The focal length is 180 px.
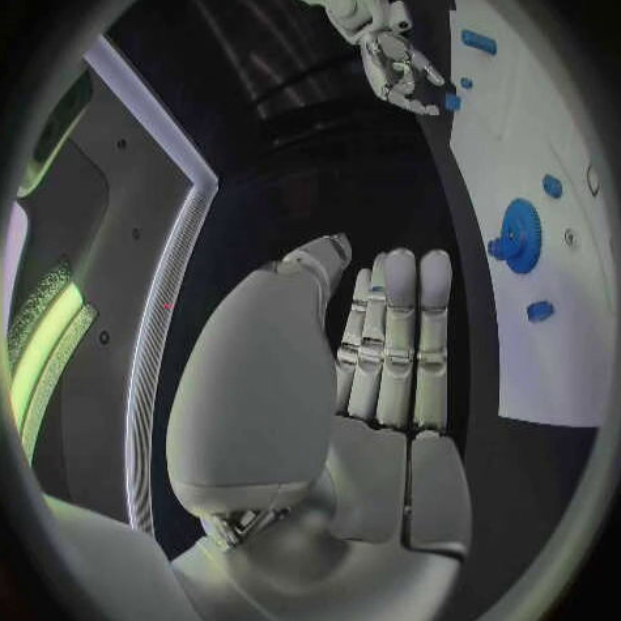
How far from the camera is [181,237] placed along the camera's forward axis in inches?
42.96

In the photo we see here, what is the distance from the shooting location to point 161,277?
0.95 m

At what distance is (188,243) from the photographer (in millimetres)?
1153

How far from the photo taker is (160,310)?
3.043 ft

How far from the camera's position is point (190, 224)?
1168 millimetres
